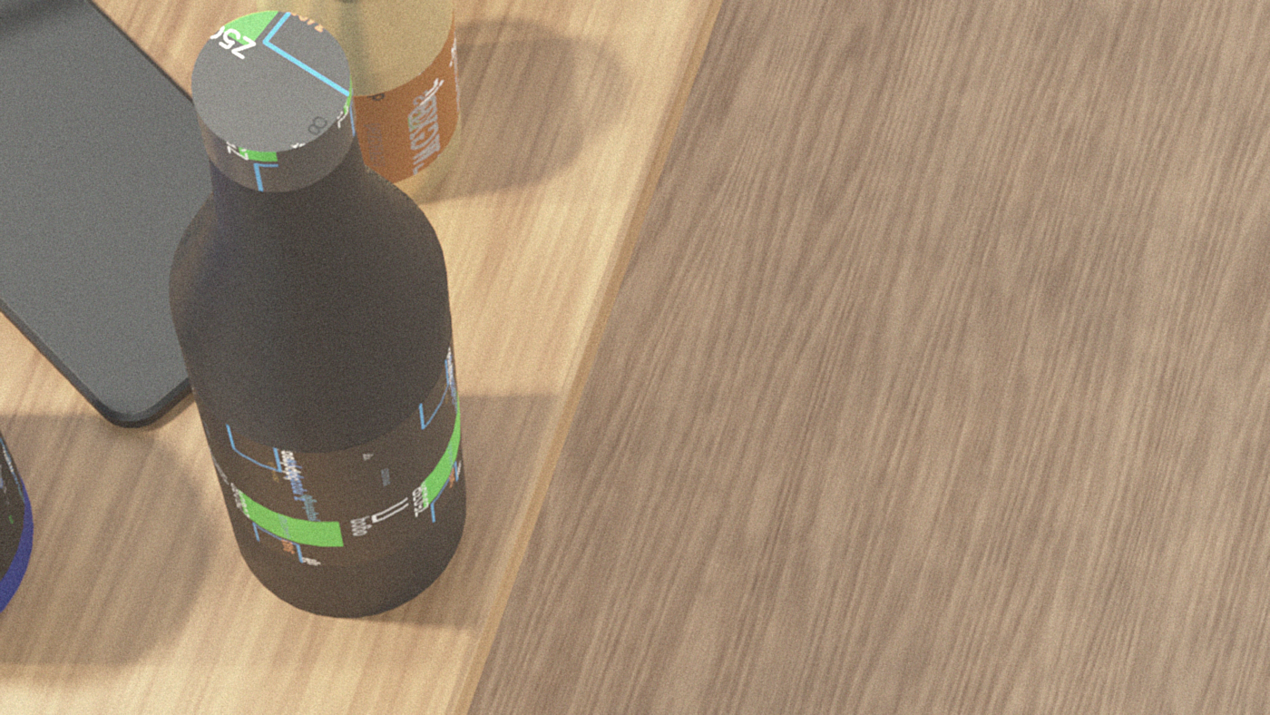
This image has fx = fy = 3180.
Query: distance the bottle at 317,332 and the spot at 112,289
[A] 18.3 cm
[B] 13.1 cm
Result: A
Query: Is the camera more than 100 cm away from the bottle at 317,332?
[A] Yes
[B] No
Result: B
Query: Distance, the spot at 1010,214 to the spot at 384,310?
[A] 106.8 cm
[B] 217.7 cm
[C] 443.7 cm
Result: A
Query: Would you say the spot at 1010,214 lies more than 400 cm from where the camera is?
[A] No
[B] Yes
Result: A
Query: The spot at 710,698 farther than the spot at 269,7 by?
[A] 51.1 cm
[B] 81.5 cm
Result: B
